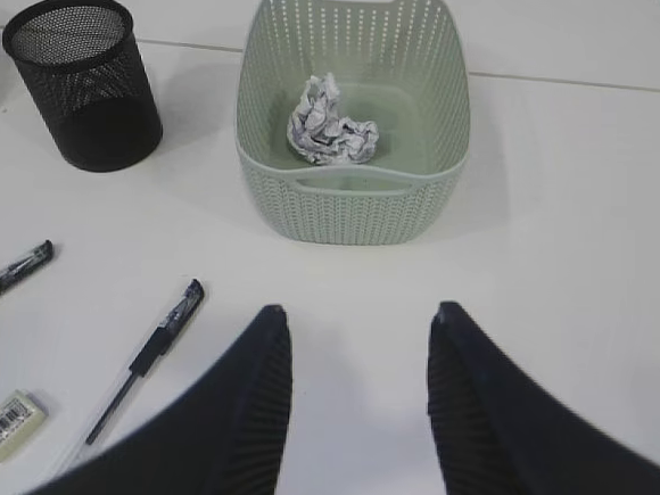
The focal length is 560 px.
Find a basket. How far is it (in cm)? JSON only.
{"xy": [395, 58], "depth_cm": 49.6}
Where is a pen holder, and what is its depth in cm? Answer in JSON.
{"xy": [71, 44], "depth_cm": 43.2}
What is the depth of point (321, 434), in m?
0.323
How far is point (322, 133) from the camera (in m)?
0.429
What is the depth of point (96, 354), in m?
0.348
